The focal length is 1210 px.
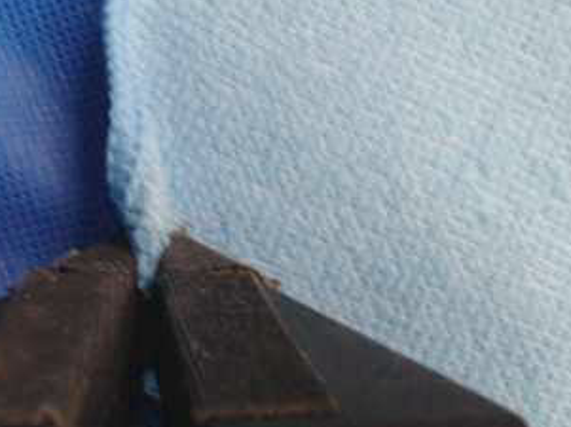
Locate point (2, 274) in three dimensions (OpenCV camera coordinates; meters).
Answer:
(-0.036, 0.008, 0.151)

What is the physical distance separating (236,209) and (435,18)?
0.039 meters

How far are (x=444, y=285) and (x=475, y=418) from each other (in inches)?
2.50

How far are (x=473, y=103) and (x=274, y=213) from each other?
0.102 feet

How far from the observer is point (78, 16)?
161mm

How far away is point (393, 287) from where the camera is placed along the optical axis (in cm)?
15.9

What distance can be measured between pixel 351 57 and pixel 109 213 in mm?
39

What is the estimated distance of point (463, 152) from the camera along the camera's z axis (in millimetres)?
164

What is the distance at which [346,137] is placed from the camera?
162 millimetres

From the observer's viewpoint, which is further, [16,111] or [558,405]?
[16,111]

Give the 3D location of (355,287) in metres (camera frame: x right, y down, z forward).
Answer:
(0.009, 0.010, 0.158)

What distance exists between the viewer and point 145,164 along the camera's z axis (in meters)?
0.152

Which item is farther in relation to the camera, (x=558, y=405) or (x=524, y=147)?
(x=524, y=147)

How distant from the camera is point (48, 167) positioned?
0.156m

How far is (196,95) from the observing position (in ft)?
0.527

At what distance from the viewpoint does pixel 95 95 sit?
160 millimetres

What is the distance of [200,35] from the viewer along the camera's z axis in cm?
16.3

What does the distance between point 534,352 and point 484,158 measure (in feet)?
0.168

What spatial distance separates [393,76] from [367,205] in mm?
18

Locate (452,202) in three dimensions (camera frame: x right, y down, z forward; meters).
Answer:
(0.022, -0.001, 0.162)

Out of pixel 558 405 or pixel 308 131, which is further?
pixel 308 131
